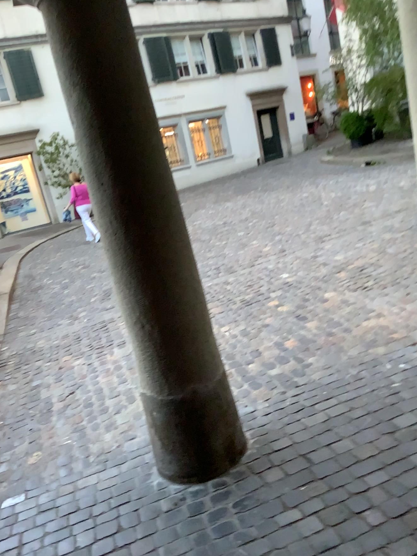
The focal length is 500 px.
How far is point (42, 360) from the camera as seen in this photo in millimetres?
4515

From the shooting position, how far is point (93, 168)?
77.9 inches

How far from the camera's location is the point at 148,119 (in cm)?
201

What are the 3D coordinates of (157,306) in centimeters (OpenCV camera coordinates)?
(-21, 12, 209)

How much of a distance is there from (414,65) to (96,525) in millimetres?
2589

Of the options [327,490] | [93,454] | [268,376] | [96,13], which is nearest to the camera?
[96,13]

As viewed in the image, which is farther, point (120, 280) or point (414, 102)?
point (414, 102)

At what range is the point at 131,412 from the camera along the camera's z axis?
10.2 feet

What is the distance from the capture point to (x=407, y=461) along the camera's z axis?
2033 millimetres

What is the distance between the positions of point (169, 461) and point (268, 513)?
545 millimetres

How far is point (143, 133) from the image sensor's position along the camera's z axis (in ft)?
6.52

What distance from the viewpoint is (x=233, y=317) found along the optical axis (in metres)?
4.29

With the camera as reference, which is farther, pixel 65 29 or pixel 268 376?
pixel 268 376

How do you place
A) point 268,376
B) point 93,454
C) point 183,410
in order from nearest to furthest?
point 183,410 → point 93,454 → point 268,376

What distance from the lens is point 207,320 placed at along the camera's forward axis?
221 cm

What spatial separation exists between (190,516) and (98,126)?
159 centimetres

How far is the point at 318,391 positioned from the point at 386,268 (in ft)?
6.87

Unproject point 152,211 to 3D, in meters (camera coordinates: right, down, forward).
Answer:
(-0.22, -0.27, 2.01)

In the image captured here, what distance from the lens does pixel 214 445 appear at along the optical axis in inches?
88.4

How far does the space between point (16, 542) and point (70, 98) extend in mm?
1868

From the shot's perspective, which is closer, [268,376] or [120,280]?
[120,280]

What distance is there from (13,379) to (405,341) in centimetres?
314

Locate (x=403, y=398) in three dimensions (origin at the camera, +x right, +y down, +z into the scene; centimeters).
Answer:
(97, 60, 249)
